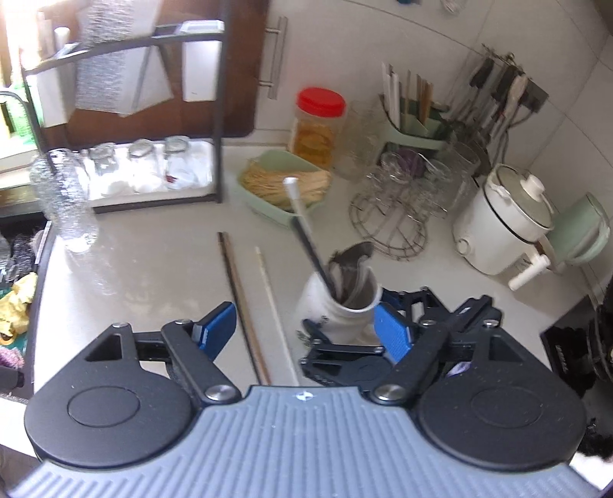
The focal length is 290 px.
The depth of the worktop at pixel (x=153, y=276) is 38.4 centimeters.
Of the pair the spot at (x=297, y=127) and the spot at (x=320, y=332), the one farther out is the spot at (x=297, y=127).
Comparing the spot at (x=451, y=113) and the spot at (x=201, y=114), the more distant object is the spot at (x=451, y=113).
